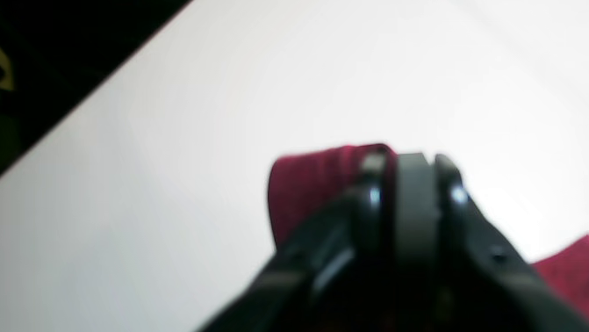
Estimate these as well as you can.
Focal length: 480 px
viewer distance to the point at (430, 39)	375 mm
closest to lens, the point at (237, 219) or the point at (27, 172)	The point at (237, 219)
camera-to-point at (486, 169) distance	285 mm
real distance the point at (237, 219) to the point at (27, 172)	147 mm
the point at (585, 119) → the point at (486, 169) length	83 mm
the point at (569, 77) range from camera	322 mm
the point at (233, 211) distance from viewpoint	301 mm
